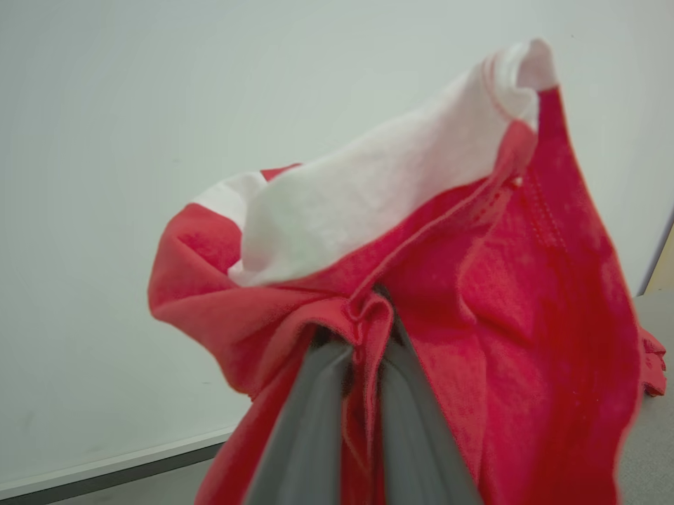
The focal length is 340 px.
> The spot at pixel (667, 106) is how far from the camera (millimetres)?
1008 millimetres
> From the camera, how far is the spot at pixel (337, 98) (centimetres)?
59.7 centimetres
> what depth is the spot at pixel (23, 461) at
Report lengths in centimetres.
56.0 centimetres
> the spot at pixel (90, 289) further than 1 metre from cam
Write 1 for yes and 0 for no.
0
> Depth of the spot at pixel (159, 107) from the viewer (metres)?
0.499 metres
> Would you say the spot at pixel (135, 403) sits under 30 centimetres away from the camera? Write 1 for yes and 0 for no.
0
